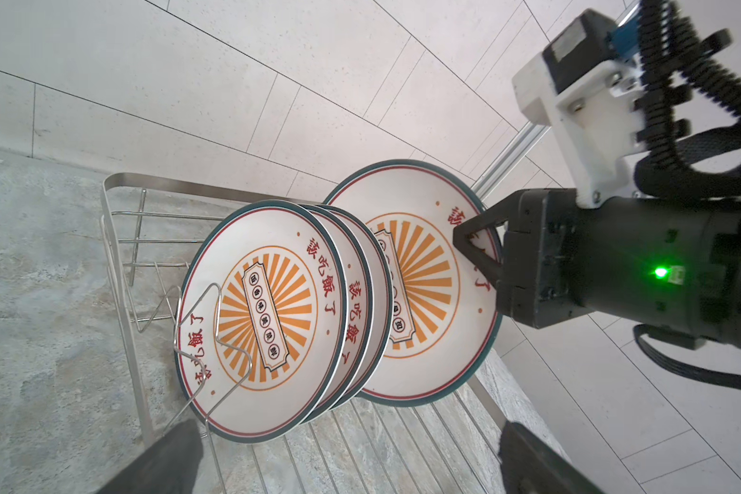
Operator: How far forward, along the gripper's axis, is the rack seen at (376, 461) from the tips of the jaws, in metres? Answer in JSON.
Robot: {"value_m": 0.16}
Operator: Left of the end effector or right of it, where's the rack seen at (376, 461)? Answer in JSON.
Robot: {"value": "right"}
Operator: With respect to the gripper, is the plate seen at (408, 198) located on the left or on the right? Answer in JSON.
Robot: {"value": "right"}
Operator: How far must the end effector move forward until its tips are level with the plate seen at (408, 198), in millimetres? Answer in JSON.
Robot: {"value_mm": 220}
